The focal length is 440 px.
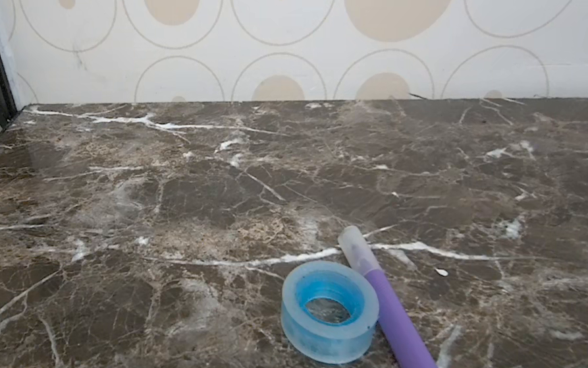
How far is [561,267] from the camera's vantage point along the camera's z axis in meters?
0.308

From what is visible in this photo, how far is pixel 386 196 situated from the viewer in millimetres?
349

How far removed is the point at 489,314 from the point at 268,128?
0.735ft

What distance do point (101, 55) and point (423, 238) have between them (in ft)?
1.187

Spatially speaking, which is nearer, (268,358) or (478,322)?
(268,358)

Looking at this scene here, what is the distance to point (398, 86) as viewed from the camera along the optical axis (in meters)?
0.512

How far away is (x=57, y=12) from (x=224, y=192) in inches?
10.83

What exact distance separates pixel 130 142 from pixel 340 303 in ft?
0.782

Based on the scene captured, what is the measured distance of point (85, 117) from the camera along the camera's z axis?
0.418 m

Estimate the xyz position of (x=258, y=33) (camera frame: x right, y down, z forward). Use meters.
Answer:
(-0.041, -0.148, 0.464)

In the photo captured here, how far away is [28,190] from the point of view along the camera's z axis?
32.2 centimetres

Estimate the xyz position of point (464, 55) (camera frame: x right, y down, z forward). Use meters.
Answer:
(0.167, -0.124, 0.504)

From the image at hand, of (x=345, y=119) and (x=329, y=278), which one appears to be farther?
(x=345, y=119)

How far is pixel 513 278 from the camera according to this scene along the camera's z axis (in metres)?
0.297

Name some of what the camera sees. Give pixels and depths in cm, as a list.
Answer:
- purple pen (402, 330): 24.1 cm
- small blue tape roll (330, 316): 25.3 cm

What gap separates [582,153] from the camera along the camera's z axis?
0.412 m

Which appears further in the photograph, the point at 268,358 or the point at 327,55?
the point at 327,55

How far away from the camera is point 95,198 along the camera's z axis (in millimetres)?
320
